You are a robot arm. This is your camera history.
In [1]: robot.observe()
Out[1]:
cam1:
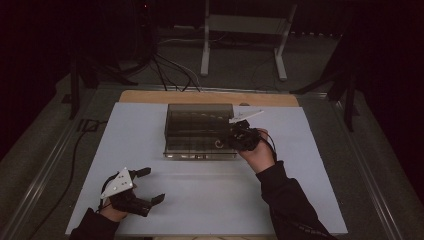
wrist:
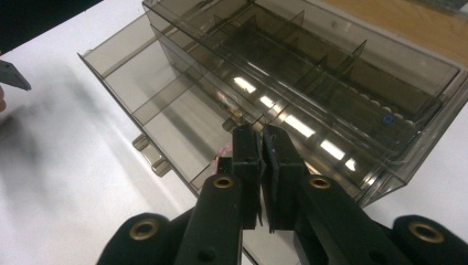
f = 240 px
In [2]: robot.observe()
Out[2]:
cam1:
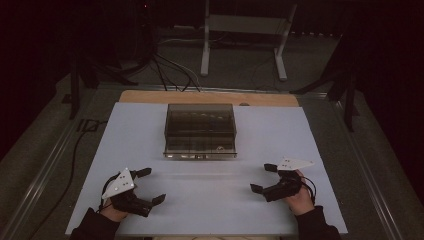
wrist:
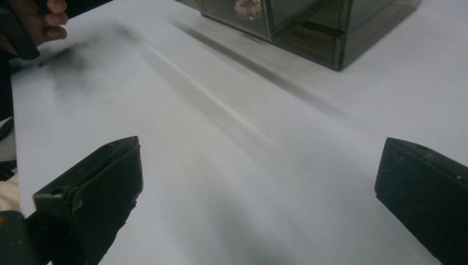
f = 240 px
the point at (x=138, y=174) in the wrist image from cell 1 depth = 246 millimeters
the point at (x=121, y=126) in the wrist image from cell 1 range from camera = 277 millimeters
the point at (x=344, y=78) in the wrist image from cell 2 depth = 213 millimeters
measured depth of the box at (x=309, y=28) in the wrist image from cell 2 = 213 millimeters
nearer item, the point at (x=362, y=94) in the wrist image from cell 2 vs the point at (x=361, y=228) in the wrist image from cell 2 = the point at (x=361, y=228) in the wrist image from cell 2
